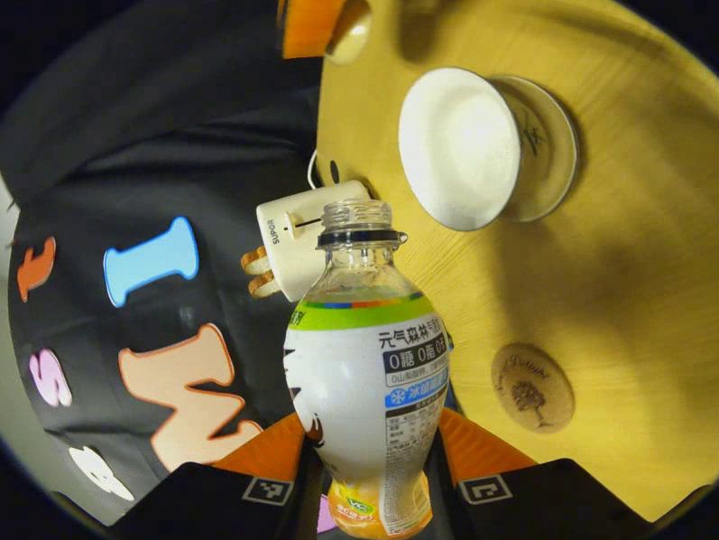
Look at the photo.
How far away from the viewer does the spot at pixel x=387, y=247 sit? I need it in cm. Return JSON. -> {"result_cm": 10.2}
How far apart, point to point, are the spot at pixel x=342, y=491 and the spot at pixel x=414, y=98? I need it in cm. Return JSON. -> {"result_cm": 23.7}
please estimate depth for the spot at pixel x=265, y=163
I need it in cm. Return JSON. -> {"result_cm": 72.4}
Compare the spot at pixel x=179, y=442 with the spot at pixel x=395, y=278: which one is closer to the camera? Return JSON. -> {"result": "spot at pixel x=395, y=278"}
Compute the depth of the spot at pixel x=224, y=413 in camera coordinates. I need it in cm. Return JSON. -> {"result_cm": 50.0}
Check whether the distance from the camera to the spot at pixel x=414, y=98 exceeds 8 centimeters. Return JSON. -> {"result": true}
What's the z-distance of the spot at pixel x=342, y=491 from the camera? I need it in cm. Return JSON. -> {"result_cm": 9.4}
